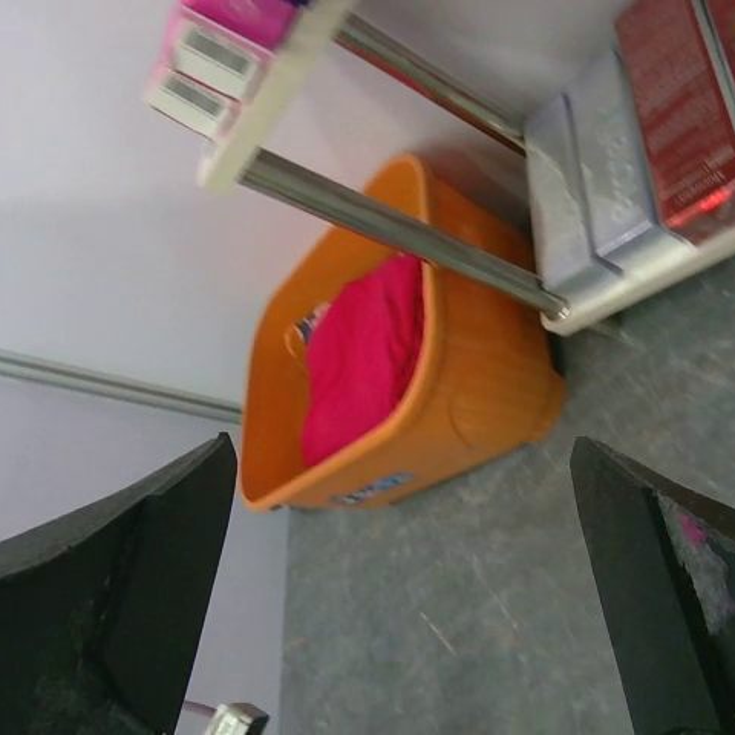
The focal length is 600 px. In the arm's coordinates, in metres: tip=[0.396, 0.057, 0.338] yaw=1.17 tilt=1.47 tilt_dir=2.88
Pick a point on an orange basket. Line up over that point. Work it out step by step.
Orange basket: pixel (486, 391)
Going straight down, the gripper lands: right of the image
Offset right in the image ≈ -0.192 m
Offset up in the image ≈ 0.167 m
Image right, in the arm's axes = (cos(yaw), sin(yaw)) = (cos(1.17), sin(1.17)) = (0.390, 0.921)
Image up, in the arm's axes = (-sin(yaw), cos(yaw)) = (-0.921, 0.390)
Move = offset right × image right + offset up × image up = -0.192 × (0.390, 0.921) + 0.167 × (-0.921, 0.390) = (-0.229, -0.112) m
Target = tip + move = (0.396, 0.057) + (-0.229, -0.112) = (0.167, -0.055) m
Distance to move = √((-0.229)² + (-0.112)²) = 0.255 m
Lined up to begin with (within 0.02 m)? 0.255 ≥ 0.02, so no
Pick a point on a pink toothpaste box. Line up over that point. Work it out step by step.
Pink toothpaste box: pixel (262, 22)
Going straight down, the gripper lands: right of the image
Offset right in the image ≈ -0.028 m
Offset up in the image ≈ 0.182 m
Image right, in the arm's axes = (cos(yaw), sin(yaw)) = (cos(1.17), sin(1.17)) = (0.390, 0.921)
Image up, in the arm's axes = (-sin(yaw), cos(yaw)) = (-0.921, 0.390)
Move = offset right × image right + offset up × image up = -0.028 × (0.390, 0.921) + 0.182 × (-0.921, 0.390) = (-0.179, 0.045) m
Target = tip + move = (0.396, 0.057) + (-0.179, 0.045) = (0.217, 0.102) m
Distance to move = √((-0.179)² + 0.045²) = 0.185 m
Lined up to begin with (within 0.02 m)? 0.185 ≥ 0.02, so no
